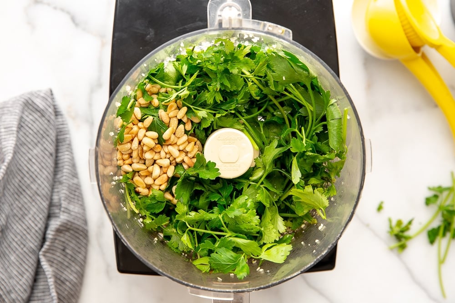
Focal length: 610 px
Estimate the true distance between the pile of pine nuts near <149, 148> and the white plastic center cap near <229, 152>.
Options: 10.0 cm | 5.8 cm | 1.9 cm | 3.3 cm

5.8 cm

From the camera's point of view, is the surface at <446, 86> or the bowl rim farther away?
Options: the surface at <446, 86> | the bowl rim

the surface at <446, 86>

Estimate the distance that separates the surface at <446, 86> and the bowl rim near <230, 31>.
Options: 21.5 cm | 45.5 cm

21.5 cm

